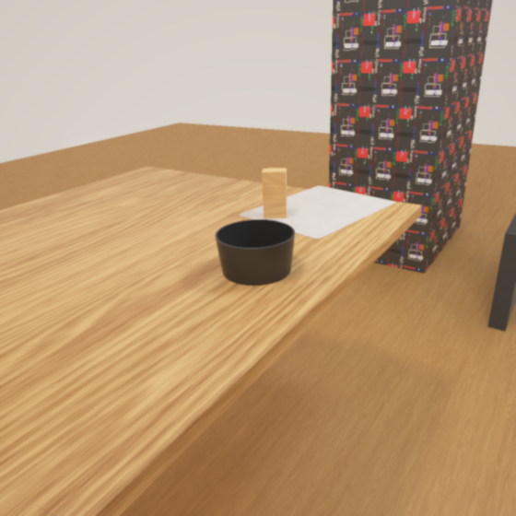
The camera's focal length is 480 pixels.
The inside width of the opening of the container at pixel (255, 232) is 5.1 in.
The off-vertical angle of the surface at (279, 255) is 6°.
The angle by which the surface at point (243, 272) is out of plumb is 7°.
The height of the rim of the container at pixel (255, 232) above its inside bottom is 2.7 in.
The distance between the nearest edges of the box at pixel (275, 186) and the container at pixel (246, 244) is 7.6 in.
